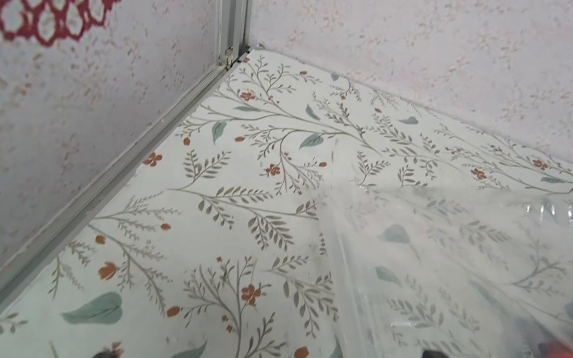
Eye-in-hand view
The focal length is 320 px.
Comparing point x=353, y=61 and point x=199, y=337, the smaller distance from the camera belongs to point x=199, y=337.
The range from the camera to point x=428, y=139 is 0.347 meters.
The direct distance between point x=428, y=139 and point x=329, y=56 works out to 0.169 meters.
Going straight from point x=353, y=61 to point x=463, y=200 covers 0.219 meters.
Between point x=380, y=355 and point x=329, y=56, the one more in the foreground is point x=380, y=355.
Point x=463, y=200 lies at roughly 0.297 meters from the camera.
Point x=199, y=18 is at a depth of 0.388 meters.
